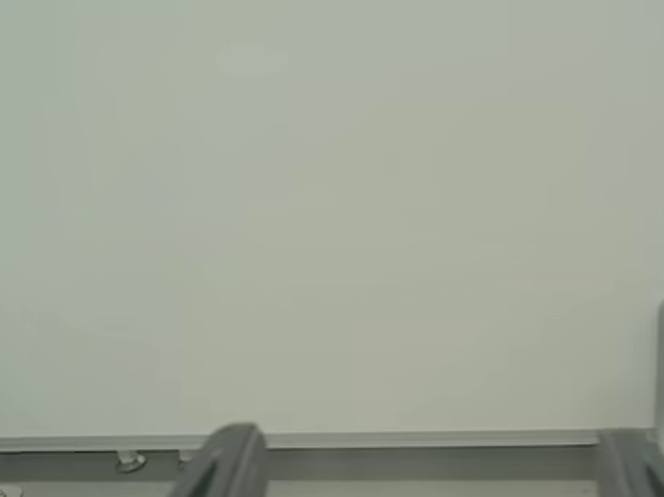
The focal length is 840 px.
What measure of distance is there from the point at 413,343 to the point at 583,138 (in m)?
0.28

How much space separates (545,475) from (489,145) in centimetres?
41.0

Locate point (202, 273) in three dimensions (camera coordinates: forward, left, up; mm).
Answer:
(953, 141, -30)

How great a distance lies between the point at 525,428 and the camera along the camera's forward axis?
3.007 ft

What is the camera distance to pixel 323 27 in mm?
847

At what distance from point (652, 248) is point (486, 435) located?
277 mm

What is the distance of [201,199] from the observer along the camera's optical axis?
92.8 cm

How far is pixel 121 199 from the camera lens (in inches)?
37.41

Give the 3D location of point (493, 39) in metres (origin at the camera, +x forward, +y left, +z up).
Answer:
(0.812, -0.151, 0.187)

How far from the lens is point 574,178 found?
2.714 ft

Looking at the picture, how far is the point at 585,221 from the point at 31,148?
0.59 metres

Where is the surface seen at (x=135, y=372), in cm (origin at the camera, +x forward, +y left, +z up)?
(101.8, 23.7, -15.0)

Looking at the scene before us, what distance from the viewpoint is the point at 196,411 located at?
3.318 ft

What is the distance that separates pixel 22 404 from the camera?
1.07 metres

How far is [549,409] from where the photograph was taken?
90.4cm

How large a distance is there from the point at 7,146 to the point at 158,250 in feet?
0.62

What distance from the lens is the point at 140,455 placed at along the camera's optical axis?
3.705ft
